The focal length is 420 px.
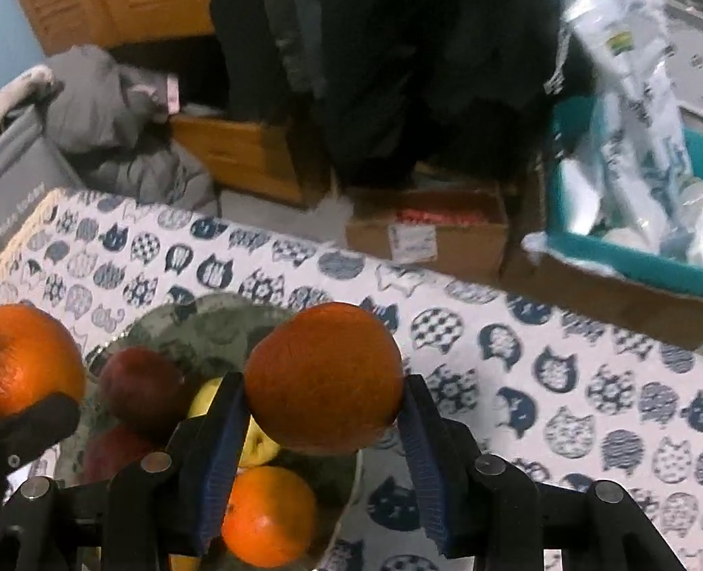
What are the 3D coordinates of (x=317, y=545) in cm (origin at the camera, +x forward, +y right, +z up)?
(20.4, -1.7, -14.9)

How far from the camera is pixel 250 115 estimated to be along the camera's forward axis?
577 millimetres

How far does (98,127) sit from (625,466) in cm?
88.9

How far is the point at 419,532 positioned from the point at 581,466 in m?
0.126

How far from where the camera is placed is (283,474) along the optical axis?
0.227 m

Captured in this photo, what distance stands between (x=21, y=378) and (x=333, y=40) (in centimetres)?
43.7

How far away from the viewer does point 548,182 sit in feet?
1.461

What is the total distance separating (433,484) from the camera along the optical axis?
0.077m

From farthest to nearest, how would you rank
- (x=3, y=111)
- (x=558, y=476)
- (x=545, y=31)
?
(x=3, y=111)
(x=545, y=31)
(x=558, y=476)

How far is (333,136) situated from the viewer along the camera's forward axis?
1.667 ft

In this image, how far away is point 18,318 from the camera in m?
0.126

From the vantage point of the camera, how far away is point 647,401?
0.829ft

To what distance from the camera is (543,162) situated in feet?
1.556

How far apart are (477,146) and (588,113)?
17.7 centimetres

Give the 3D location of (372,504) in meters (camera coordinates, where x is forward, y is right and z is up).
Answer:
(0.239, 0.015, -0.139)

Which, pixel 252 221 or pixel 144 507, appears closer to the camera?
pixel 144 507

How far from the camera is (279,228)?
900mm

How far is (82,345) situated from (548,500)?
1.392 ft

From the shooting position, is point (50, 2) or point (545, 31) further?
point (50, 2)

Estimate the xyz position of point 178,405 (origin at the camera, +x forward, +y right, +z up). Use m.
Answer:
(0.277, -0.125, -0.088)

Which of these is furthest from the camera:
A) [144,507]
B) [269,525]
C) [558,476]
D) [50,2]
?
[50,2]

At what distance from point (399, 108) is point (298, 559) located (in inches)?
18.73

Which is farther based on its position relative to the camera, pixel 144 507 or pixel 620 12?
pixel 620 12
